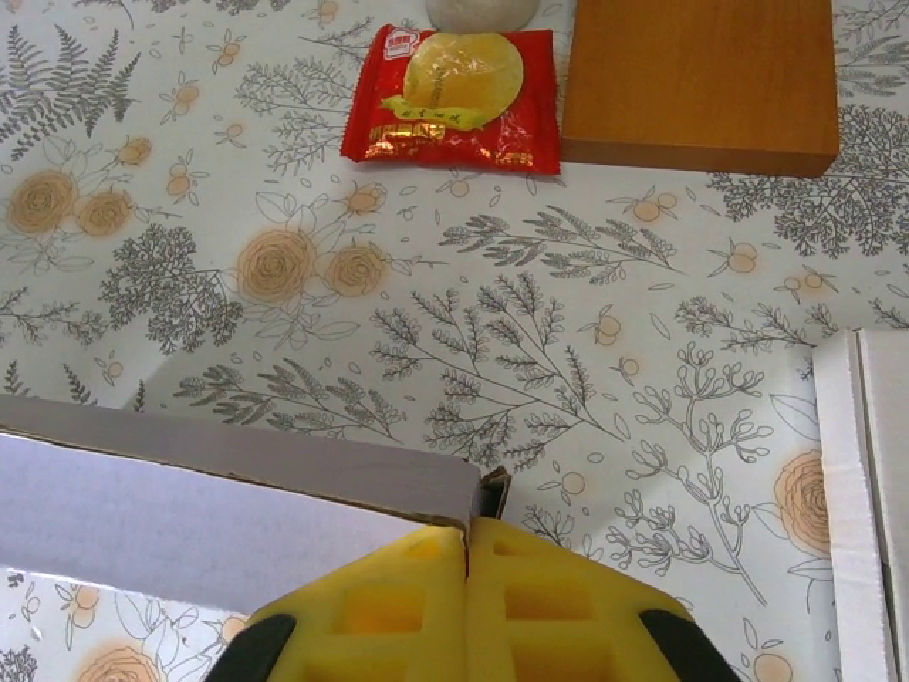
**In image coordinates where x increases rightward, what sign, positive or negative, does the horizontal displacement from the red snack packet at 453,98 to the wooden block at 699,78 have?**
positive

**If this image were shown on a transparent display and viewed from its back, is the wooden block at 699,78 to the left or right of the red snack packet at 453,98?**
left

